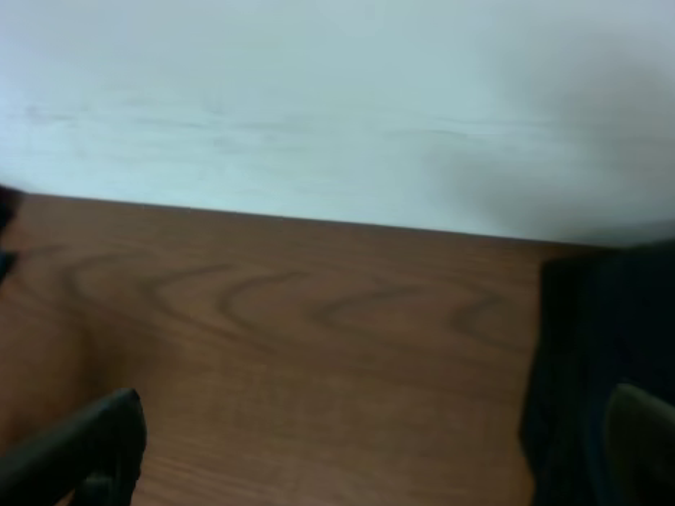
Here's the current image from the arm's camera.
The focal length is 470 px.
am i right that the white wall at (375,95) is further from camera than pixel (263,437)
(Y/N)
N
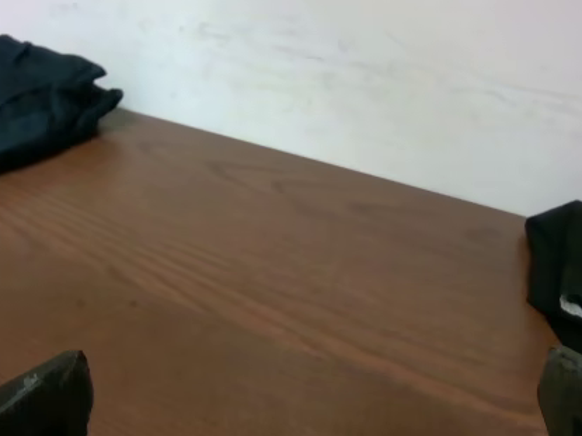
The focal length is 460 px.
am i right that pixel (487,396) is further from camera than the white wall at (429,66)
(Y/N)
N
